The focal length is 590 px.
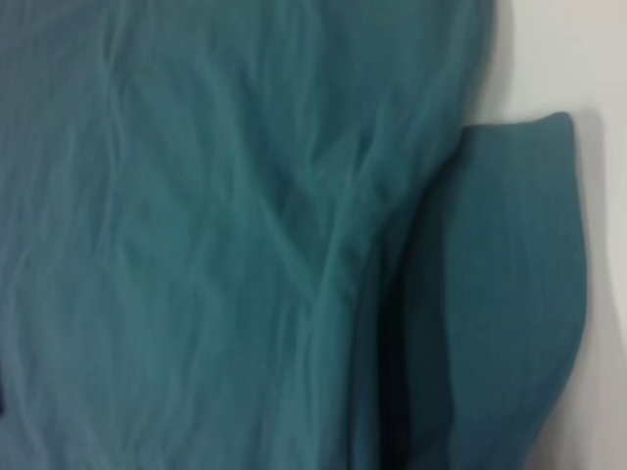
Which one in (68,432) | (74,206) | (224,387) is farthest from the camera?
(74,206)

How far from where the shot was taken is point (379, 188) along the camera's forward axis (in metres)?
0.249

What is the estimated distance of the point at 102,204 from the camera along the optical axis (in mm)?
372

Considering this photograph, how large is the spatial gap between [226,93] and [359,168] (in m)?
0.109

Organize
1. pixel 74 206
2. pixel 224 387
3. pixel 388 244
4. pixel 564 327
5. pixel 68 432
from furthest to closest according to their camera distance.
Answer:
1. pixel 74 206
2. pixel 68 432
3. pixel 224 387
4. pixel 388 244
5. pixel 564 327

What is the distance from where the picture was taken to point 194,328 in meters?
0.302

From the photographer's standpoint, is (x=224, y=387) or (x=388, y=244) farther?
(x=224, y=387)

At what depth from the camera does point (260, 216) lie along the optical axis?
0.966 feet

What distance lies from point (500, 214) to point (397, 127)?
6.2cm

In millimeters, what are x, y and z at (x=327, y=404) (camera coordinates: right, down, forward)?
(3, 70, 248)

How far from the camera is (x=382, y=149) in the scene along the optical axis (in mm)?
259

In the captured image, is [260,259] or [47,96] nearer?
[260,259]

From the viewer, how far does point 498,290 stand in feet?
0.728

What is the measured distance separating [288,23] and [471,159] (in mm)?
140

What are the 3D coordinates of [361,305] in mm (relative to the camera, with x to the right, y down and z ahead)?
(17, 27, 238)

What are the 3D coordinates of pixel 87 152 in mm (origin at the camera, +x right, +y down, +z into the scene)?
(-154, -57, 396)

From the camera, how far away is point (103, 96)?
1.319 feet

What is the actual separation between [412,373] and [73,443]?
20.9 centimetres

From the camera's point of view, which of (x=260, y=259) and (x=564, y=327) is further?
(x=260, y=259)

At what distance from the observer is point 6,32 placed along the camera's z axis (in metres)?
0.515

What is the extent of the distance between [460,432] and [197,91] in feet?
0.778

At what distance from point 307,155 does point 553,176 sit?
0.116 meters

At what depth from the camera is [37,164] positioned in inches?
16.82
